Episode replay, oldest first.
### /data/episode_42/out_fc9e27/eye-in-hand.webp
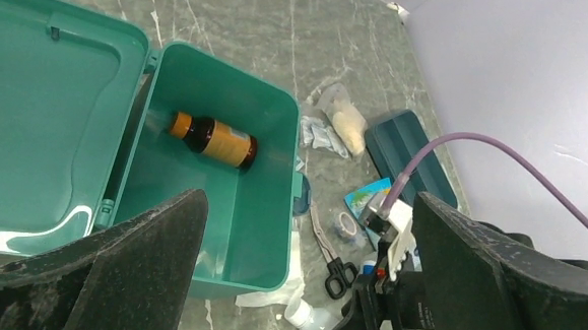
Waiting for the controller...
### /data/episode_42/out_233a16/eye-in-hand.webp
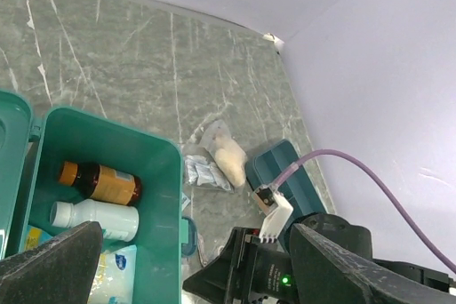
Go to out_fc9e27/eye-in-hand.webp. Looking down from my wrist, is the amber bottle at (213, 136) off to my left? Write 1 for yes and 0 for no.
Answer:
1
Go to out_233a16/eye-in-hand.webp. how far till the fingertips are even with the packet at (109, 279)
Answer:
9.6 cm
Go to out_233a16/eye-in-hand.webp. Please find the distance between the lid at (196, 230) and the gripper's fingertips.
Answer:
26.7 cm
